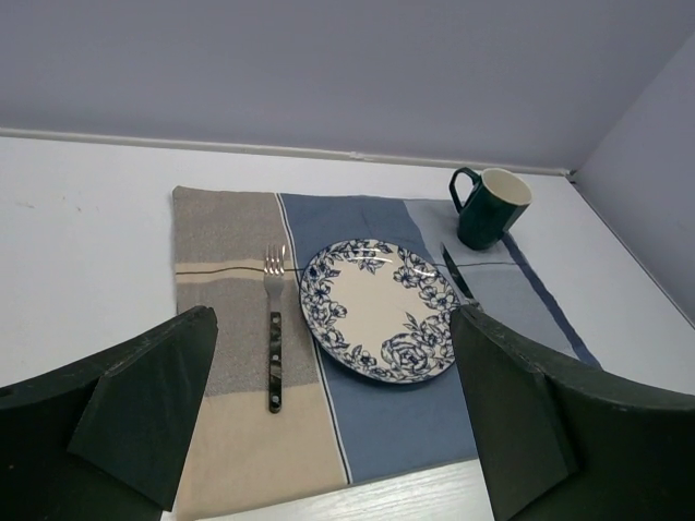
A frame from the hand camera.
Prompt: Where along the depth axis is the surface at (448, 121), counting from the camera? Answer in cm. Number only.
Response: 78.8

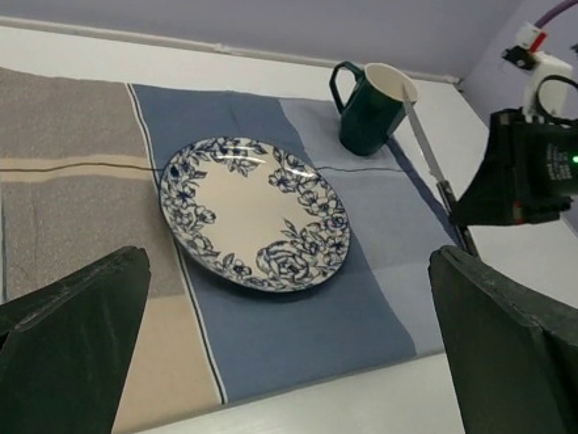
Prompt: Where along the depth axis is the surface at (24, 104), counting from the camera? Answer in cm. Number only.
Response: 54.2

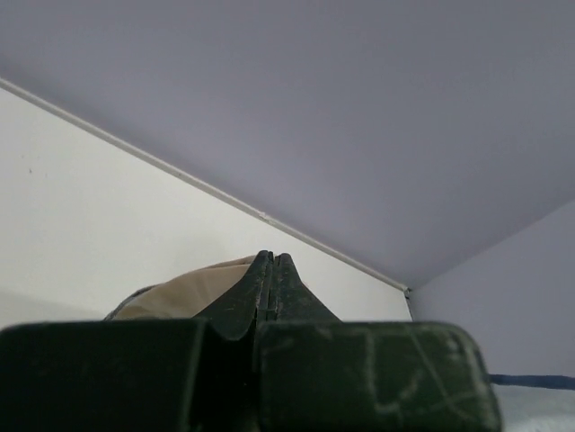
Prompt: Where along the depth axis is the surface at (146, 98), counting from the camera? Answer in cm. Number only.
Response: 61.9

